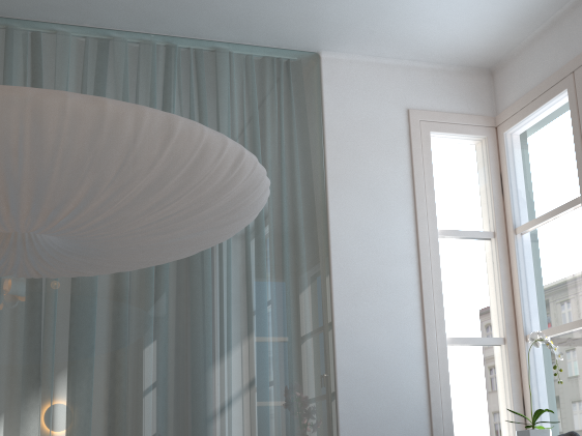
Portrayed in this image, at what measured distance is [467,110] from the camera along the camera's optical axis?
4686 mm

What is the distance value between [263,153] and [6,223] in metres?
2.00

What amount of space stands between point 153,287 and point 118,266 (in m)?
1.02

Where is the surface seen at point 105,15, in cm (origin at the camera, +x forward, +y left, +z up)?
(410, 82, 90)

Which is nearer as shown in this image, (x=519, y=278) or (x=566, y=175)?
(x=519, y=278)

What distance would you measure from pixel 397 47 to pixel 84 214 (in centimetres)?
249

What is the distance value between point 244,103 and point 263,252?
722 mm

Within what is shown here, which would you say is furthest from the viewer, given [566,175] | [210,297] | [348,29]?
[566,175]

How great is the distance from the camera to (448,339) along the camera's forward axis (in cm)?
431

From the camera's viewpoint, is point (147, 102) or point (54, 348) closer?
point (54, 348)

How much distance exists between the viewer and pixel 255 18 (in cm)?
416

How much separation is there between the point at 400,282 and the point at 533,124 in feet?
119

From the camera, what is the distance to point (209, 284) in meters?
4.03

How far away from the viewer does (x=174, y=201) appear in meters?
2.43

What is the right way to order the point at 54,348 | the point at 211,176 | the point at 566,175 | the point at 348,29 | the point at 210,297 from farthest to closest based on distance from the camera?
the point at 566,175 > the point at 348,29 > the point at 210,297 > the point at 54,348 > the point at 211,176

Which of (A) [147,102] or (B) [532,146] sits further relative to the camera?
(B) [532,146]

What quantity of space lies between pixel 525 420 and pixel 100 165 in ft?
9.32

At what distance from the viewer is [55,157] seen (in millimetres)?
2157

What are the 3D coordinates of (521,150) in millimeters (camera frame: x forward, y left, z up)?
(39493, -10002, 2919)

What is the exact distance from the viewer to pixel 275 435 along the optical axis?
3.93m

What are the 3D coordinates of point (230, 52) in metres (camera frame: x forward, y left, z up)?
(4.37, 0.29, 0.79)

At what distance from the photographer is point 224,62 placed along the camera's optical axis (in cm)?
435

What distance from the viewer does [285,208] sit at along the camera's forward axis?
13.9ft
